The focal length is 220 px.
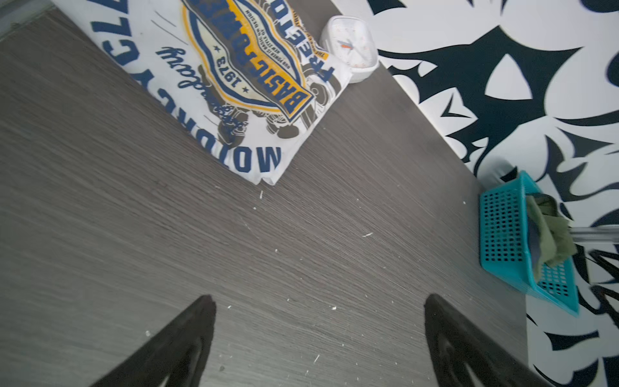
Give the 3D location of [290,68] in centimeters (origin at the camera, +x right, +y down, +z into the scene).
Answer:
(-3.0, -15.1, 29.3)

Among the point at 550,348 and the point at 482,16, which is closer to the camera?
the point at 482,16

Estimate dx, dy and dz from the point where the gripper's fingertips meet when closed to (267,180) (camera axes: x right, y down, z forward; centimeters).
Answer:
(-5.3, -6.0, 16.1)

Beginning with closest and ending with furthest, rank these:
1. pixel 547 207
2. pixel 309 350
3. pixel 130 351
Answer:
pixel 130 351
pixel 309 350
pixel 547 207

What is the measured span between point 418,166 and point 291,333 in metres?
0.394

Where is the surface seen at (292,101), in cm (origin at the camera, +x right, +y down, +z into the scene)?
(-2.7, -10.6, 28.2)

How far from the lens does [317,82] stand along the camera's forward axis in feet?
1.033

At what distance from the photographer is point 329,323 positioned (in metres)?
0.291

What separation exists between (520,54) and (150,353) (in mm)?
635

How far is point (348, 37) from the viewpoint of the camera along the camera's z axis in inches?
14.34

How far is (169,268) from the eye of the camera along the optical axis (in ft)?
0.687

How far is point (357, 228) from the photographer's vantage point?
347mm

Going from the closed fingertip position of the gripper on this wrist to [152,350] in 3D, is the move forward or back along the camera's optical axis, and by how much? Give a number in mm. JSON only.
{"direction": "back", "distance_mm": 30}

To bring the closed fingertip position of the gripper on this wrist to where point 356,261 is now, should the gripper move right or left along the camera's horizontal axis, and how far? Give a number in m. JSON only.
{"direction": "right", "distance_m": 0.068}

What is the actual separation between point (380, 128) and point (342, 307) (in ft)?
1.005

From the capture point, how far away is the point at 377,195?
384 millimetres

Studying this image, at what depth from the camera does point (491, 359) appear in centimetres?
6.1

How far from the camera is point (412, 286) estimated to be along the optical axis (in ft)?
1.287

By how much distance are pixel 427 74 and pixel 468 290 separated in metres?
0.471

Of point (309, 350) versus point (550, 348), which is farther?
point (550, 348)

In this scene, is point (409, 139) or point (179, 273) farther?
point (409, 139)

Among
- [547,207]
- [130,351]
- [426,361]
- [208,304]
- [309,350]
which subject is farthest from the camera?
[547,207]

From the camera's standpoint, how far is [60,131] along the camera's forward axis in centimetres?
18.6

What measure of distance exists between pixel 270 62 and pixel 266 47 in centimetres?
2.2

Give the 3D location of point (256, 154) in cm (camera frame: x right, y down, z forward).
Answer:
(-6.3, -3.5, 24.3)

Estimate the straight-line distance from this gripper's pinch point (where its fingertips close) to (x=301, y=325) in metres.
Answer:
0.207

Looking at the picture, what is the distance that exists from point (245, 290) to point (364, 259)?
18.6 cm
